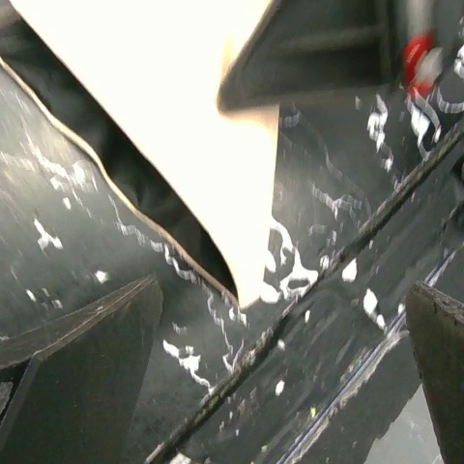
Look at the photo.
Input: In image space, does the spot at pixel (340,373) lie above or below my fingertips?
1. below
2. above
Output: 1.
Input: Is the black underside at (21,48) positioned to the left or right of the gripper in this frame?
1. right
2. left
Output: 2.
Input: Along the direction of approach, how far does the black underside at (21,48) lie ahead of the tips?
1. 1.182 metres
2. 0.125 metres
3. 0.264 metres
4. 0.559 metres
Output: 2.
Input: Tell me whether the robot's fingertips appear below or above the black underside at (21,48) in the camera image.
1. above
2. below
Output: 2.
